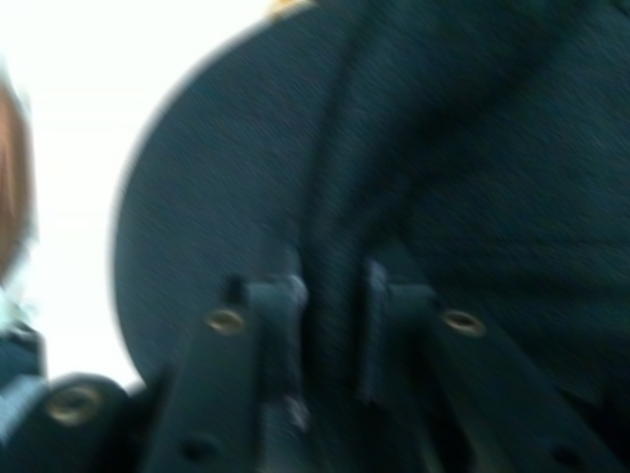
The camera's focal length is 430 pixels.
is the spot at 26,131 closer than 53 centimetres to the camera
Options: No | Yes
Yes
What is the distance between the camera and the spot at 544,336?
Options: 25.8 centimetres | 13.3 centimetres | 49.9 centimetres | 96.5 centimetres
13.3 centimetres
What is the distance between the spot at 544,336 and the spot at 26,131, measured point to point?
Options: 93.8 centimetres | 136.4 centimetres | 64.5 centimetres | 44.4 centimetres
44.4 centimetres
